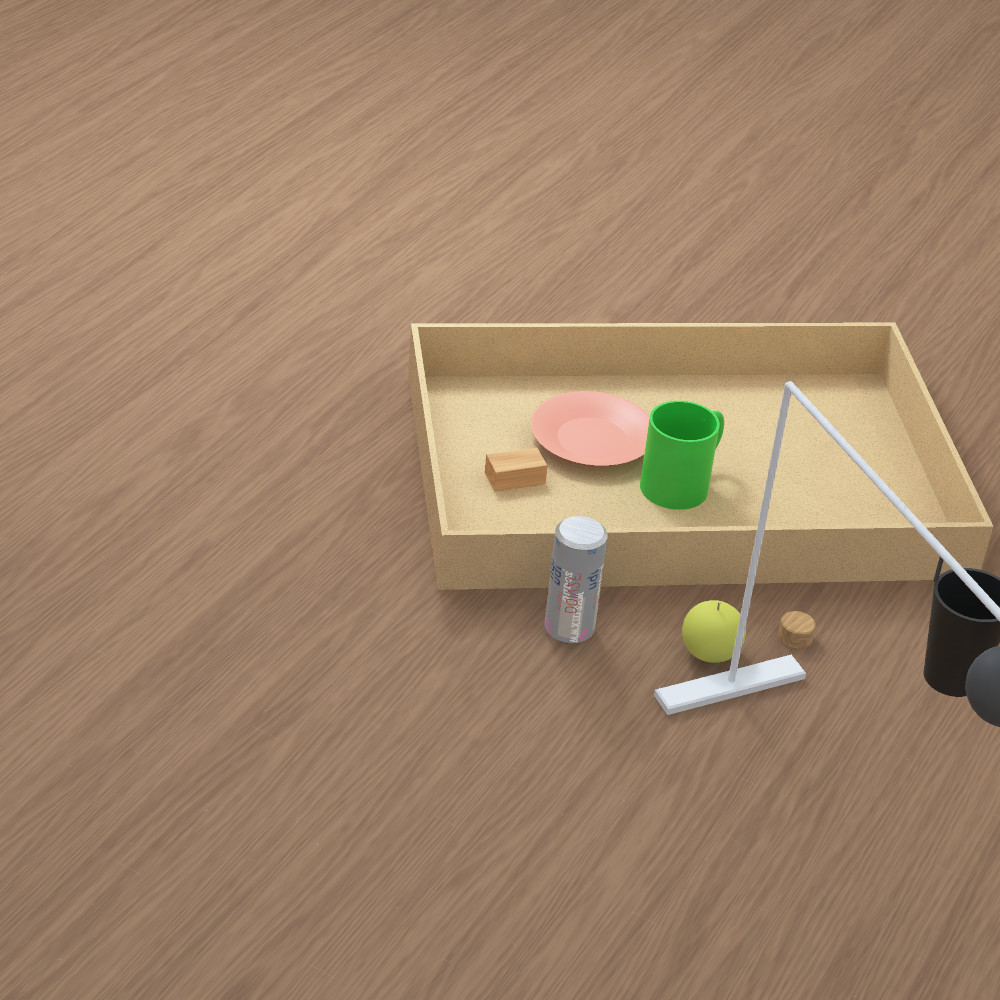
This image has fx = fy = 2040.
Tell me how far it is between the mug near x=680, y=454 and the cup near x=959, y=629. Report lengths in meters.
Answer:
Around 0.64 meters
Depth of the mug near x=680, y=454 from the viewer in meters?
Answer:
Around 2.26 meters
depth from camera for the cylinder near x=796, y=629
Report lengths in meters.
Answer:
Around 2.13 meters
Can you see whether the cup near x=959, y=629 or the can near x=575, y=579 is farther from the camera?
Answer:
The can
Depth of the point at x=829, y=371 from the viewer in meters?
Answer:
Around 2.54 meters
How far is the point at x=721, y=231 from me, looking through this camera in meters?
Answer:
Around 2.81 meters
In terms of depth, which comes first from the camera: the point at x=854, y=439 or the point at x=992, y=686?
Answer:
The point at x=992, y=686
